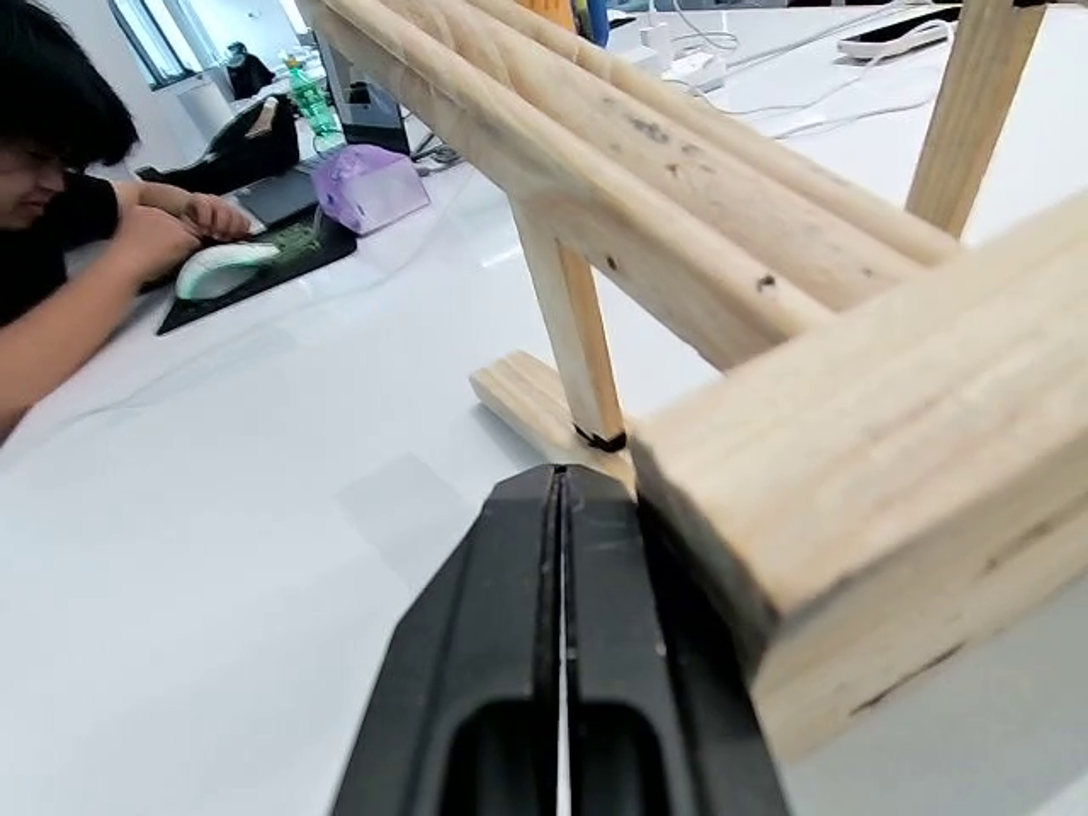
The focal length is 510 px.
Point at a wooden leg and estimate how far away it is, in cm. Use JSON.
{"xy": [995, 38], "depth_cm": 13.2}
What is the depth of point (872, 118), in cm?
44.6
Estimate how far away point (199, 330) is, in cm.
53.4
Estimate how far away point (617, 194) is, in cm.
10.0
